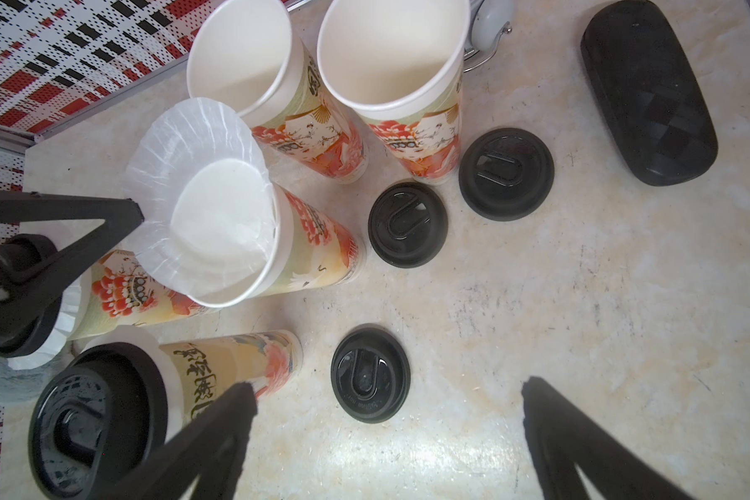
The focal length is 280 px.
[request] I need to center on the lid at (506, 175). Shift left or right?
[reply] Right!
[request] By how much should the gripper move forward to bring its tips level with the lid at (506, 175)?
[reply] About 8.4 inches.
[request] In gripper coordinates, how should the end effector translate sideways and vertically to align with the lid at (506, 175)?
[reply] 4.6 inches right; 0.9 inches up.
